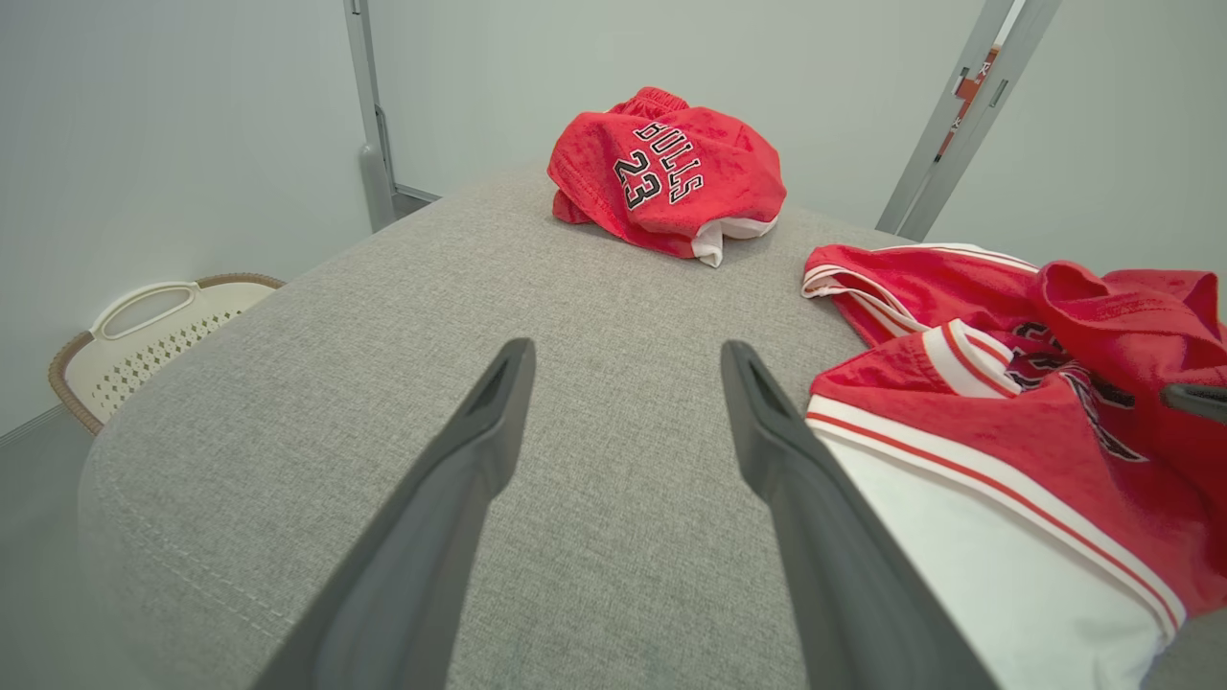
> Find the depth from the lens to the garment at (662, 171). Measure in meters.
0.327 m
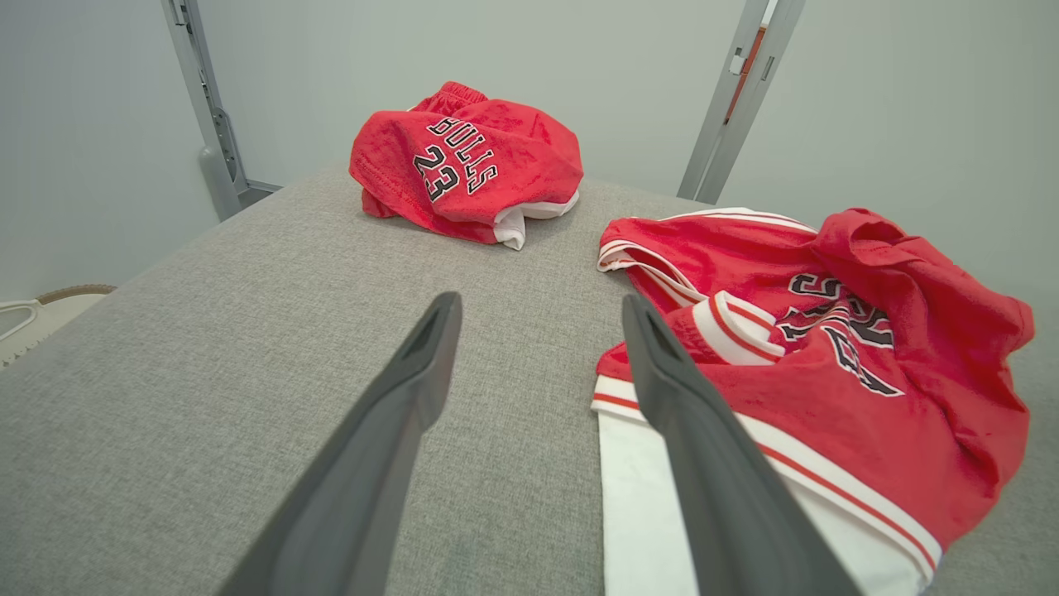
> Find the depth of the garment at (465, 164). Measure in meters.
0.296 m
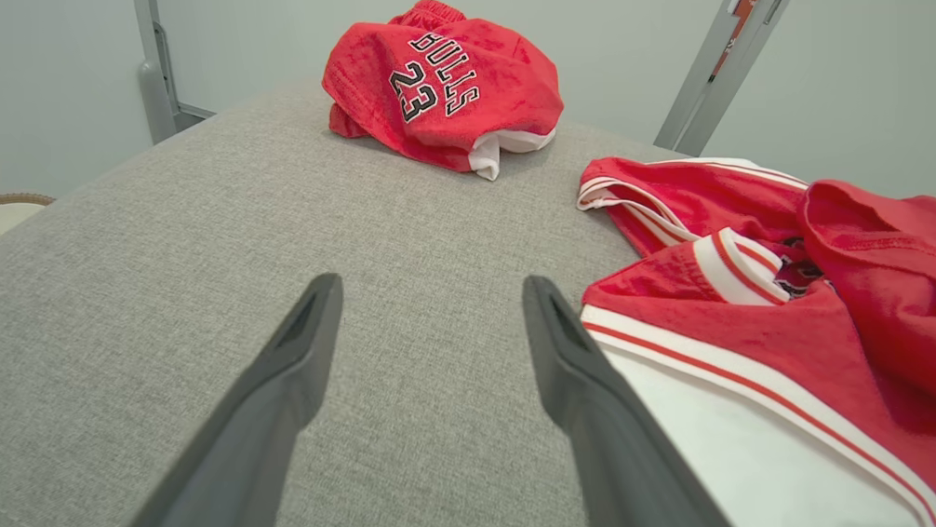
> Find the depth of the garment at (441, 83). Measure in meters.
0.313 m
